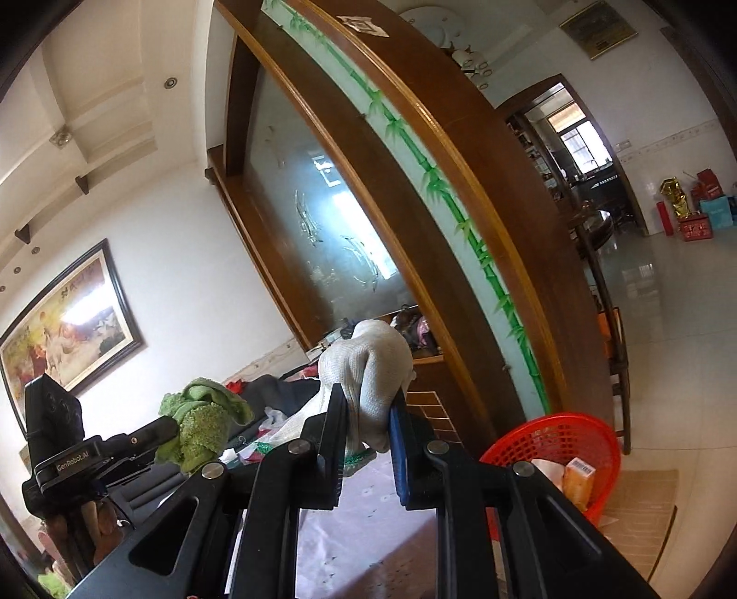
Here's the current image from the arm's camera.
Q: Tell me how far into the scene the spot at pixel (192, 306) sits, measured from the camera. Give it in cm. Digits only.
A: 194.4
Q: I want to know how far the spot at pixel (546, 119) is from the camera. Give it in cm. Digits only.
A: 287.9
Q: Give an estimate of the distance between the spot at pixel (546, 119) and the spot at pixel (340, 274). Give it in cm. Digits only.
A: 449.0
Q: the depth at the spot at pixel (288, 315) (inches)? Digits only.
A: 75.8
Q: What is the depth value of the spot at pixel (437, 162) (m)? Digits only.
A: 0.399
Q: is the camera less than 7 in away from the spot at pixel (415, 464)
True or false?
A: True
